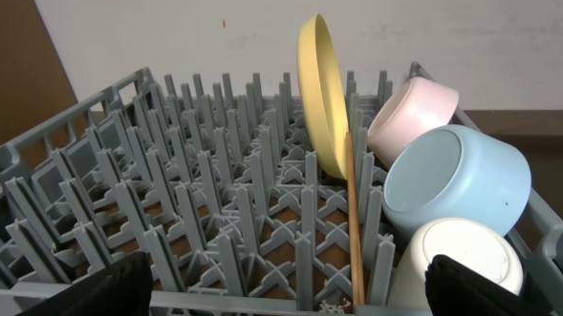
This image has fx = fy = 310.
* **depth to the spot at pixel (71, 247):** 327mm.
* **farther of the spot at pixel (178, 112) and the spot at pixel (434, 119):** The spot at pixel (178, 112).
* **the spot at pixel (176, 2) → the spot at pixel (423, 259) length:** 568mm.
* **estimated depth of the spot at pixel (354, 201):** 301mm.
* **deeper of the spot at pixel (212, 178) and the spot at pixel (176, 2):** The spot at pixel (176, 2).
